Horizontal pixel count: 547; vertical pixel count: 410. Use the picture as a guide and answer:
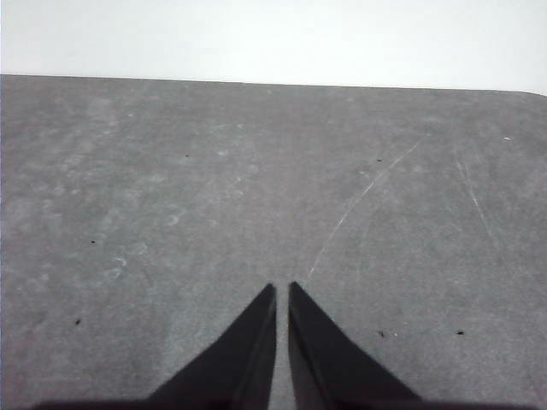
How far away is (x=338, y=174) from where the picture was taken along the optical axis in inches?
16.96

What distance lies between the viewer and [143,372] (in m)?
0.225

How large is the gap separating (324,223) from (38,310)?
0.754 feet

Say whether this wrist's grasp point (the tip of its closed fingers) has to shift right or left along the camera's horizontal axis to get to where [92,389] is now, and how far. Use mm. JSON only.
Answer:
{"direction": "left", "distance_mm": 105}

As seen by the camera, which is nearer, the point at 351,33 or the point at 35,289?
the point at 35,289

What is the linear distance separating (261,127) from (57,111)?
0.949 feet

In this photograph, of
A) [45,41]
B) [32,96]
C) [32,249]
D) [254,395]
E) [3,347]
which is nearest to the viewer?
[254,395]

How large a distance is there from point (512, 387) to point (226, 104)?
0.507 metres

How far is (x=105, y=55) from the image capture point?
0.657m

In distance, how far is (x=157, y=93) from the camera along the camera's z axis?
629 mm

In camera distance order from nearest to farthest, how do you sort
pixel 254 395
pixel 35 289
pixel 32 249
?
1. pixel 254 395
2. pixel 35 289
3. pixel 32 249

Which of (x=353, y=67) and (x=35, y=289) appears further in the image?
(x=353, y=67)

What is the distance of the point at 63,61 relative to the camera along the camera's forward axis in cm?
66.2

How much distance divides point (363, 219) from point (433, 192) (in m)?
0.100

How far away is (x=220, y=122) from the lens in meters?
0.540

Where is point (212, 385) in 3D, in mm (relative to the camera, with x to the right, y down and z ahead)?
(-12, 33, 70)

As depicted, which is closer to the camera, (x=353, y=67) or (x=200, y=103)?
(x=200, y=103)

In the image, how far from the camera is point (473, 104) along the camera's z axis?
65.0 centimetres

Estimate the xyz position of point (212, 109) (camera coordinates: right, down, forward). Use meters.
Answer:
(-0.102, -0.142, 0.580)

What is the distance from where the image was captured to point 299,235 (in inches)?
13.29

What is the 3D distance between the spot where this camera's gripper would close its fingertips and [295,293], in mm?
11

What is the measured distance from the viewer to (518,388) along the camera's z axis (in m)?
0.226

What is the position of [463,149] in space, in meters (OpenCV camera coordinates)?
(0.236, -0.071, 0.500)

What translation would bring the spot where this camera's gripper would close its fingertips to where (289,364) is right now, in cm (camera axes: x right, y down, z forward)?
(0.4, 6.8, 11.1)

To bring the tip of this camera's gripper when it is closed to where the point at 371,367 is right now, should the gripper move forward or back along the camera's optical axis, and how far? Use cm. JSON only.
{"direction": "back", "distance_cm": 4.8}

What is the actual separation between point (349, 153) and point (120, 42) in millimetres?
442

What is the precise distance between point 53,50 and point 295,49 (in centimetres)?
40.7
